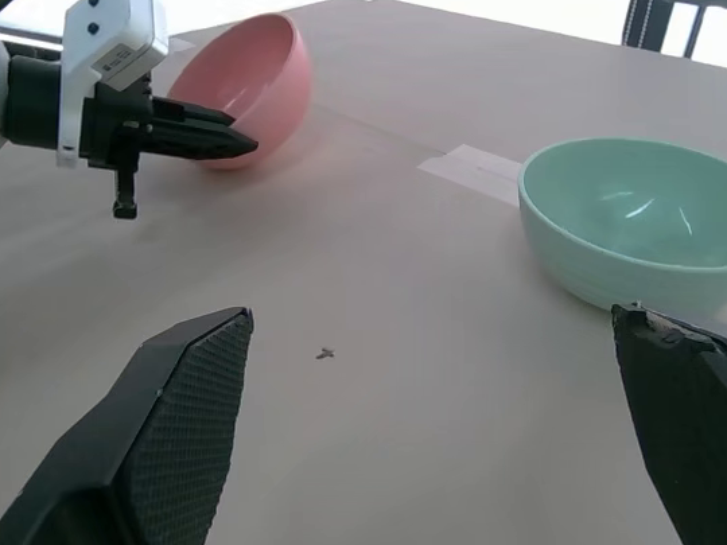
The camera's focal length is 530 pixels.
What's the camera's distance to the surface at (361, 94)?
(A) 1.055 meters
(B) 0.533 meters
(B) 0.533 meters
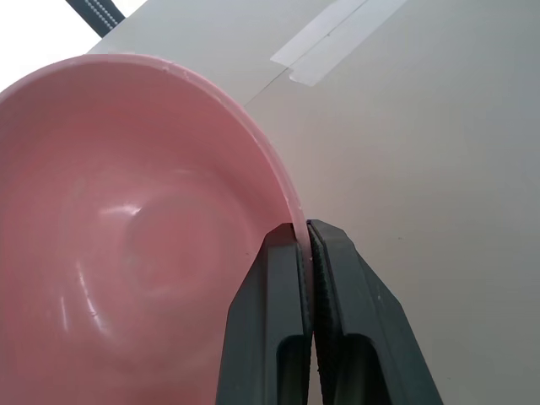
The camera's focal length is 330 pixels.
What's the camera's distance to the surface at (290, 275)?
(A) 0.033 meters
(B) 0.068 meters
(B) 0.068 meters
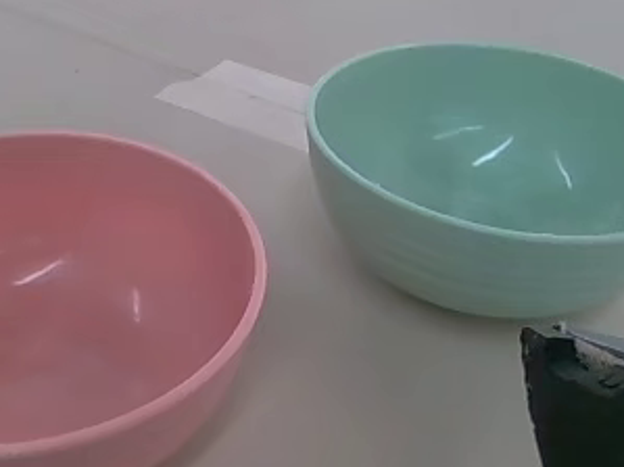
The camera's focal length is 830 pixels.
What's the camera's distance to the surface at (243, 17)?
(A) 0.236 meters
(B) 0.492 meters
(B) 0.492 meters
